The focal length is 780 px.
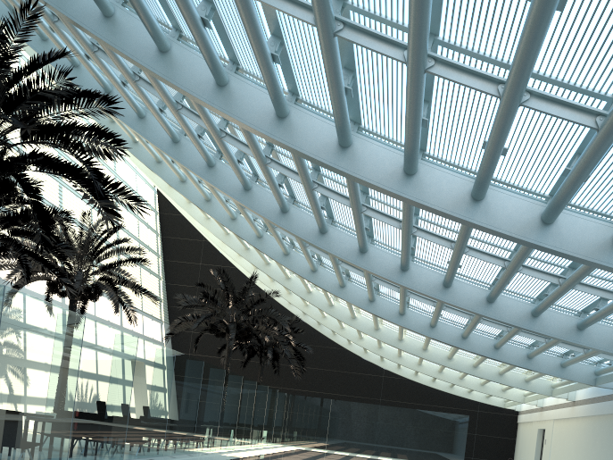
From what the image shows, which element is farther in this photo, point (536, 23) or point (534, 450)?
point (534, 450)

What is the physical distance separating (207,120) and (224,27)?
3.43 m

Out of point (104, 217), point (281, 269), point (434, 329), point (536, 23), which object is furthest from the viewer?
point (281, 269)

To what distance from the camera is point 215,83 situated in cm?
1141

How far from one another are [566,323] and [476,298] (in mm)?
1909

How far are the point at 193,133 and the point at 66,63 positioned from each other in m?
4.49

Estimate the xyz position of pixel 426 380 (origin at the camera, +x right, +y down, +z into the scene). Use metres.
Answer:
(6.25, 7.67, 39.63)

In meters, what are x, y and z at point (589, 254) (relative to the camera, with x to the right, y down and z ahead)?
(3.67, 0.31, 10.23)

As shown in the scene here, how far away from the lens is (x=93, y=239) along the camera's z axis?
2331 cm

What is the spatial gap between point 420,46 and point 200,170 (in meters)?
10.7

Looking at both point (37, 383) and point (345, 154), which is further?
point (37, 383)

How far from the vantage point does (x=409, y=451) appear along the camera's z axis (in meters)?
38.0

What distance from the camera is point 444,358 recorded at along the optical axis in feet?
91.6

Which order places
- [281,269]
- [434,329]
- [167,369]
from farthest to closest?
[281,269] > [434,329] > [167,369]

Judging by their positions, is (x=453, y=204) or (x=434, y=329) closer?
(x=453, y=204)

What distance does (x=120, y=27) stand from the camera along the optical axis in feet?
38.6

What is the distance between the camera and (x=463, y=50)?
797 cm

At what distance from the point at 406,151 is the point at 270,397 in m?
25.1

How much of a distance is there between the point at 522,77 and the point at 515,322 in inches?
385

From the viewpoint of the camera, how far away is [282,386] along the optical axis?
134 feet

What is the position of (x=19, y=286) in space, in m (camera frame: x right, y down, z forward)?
(-7.93, 1.55, 21.84)

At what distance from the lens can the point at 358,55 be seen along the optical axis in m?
9.15

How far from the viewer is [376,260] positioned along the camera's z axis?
16.7m
